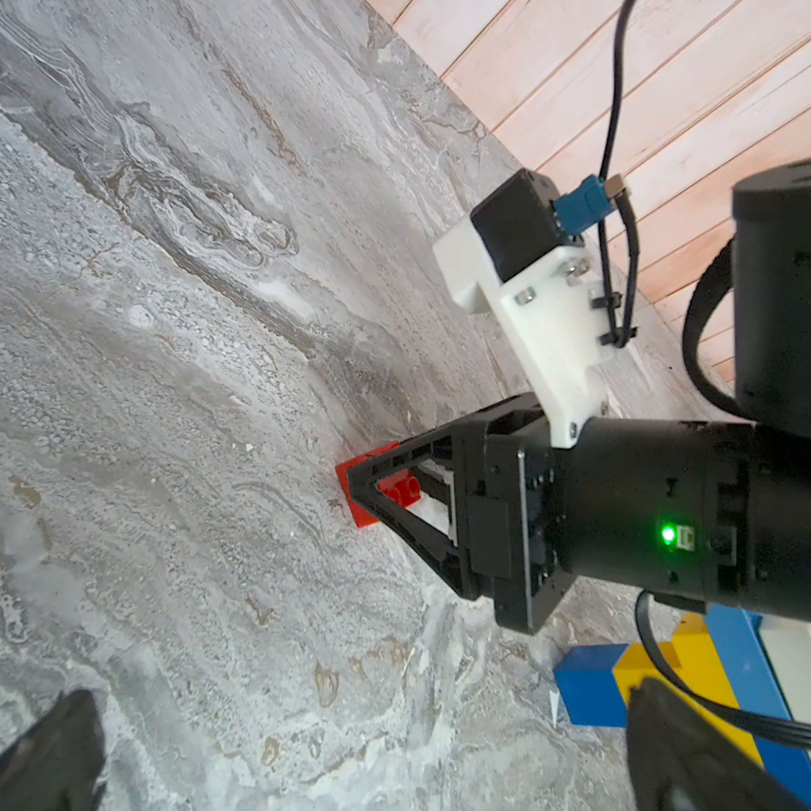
The side offset from the fingertips to the yellow block works out to sixteen centimetres to the right.
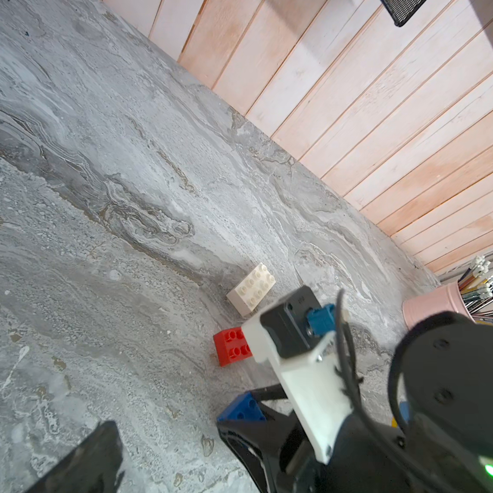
The side offset from the fingertips to the marble works out to eighteen centimetres to the left.
